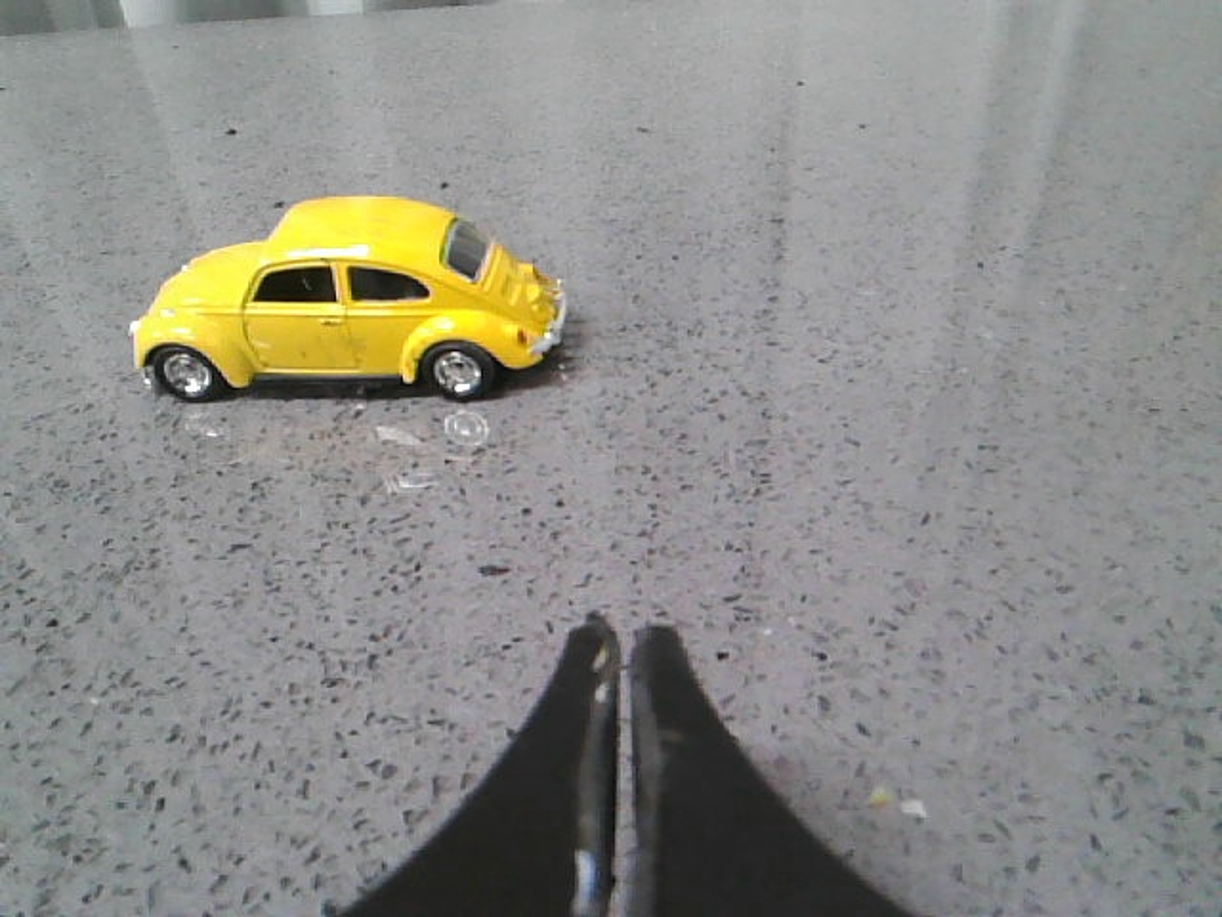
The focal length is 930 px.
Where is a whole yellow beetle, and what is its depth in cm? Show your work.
Location: (352, 298)
Endpoints: (153, 298), (566, 298)
Apparent span = 566 − 153 = 413 px
True span ≈ 10.6 cm
Depth = focal length × true span / apparent span = 930 × 10.6 / 413 = 23.9 cm
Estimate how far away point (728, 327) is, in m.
0.262
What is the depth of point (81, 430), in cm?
23.7
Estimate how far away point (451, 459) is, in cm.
22.1
